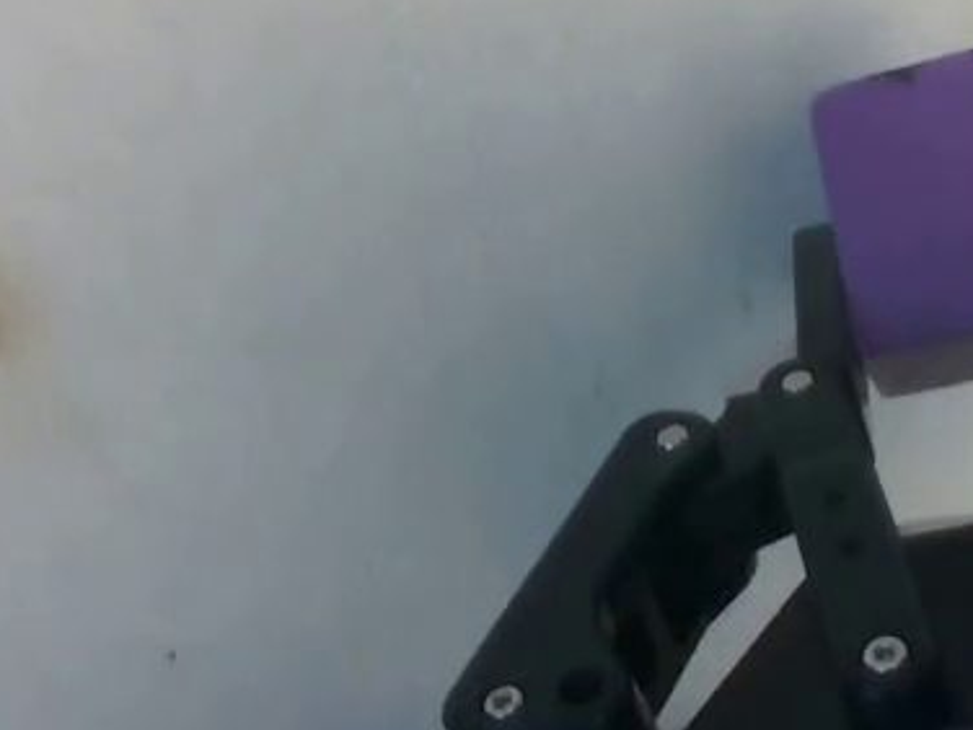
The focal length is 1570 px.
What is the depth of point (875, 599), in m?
0.142
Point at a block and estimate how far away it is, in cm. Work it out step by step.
Pixel: (930, 192)
Edges: (901, 69), (963, 379)
Apparent span = √((963 - 901)² + (379 - 69)²) = 316 px
Physical span ≈ 4.1 cm
Depth = focal length · physical span / apparent span = 1570 · 4.1 / 316 = 20.4 cm
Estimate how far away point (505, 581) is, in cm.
35.8
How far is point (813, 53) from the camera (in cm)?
27.8
